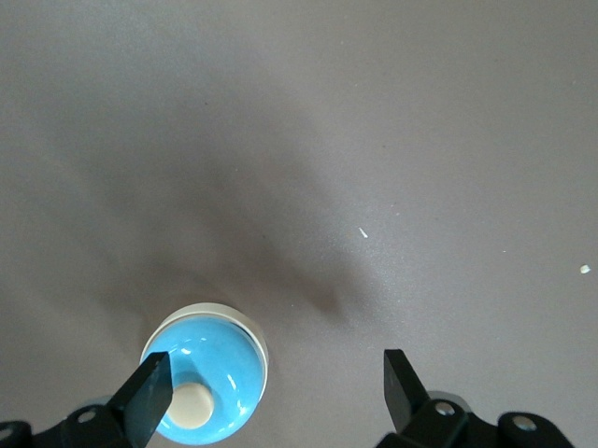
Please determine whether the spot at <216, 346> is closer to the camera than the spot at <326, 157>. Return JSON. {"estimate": true}
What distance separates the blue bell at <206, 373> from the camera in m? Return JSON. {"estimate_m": 0.151}
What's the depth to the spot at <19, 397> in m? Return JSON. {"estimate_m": 0.182}
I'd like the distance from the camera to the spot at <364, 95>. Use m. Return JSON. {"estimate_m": 0.181}
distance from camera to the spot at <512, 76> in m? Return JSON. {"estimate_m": 0.185}
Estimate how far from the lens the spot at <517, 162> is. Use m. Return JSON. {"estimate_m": 0.188}
